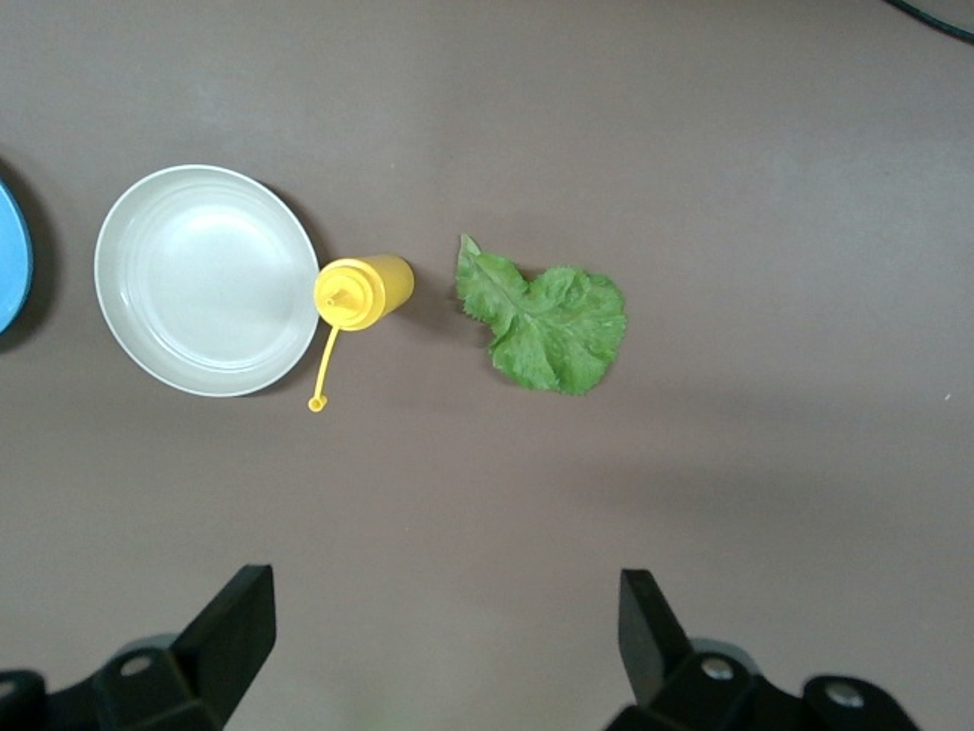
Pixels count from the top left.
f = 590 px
Query: How far must I translate sideways so my jaws align with the green lettuce leaf seen at x=556, y=323? Report lengths in m. Number only. Use signs: + is right.
Result: 0.071
Query: aligned with the yellow squeeze bottle seen at x=356, y=290 within 0.05 m?
Result: No.
Query: How far does the hand have to reach forward to get level with the yellow squeeze bottle seen at x=356, y=290? Report lengths in m. Number only.
Result: 0.221
Query: I want to point straight at the green lettuce leaf seen at x=556, y=323. In my camera view, up or down?
Result: up
Query: Along the tool's pointing axis, how far past the tip is the green lettuce leaf seen at x=556, y=323? Report lengths in m. Number only.
Result: 0.359
